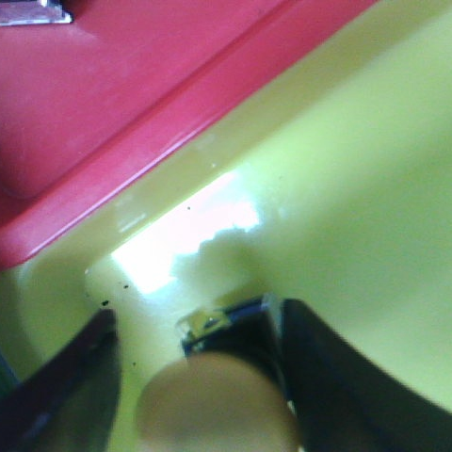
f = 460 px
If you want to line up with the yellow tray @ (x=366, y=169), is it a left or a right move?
right
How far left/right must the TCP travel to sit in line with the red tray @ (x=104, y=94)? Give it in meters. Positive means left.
0.039
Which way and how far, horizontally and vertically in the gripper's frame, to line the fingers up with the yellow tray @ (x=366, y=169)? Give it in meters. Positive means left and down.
(-0.057, -0.028)
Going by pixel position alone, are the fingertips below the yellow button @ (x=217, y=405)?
no
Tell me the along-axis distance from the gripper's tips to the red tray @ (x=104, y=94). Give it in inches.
3.5
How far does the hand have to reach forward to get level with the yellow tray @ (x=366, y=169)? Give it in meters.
0.063
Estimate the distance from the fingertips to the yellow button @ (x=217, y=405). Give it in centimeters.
1.9
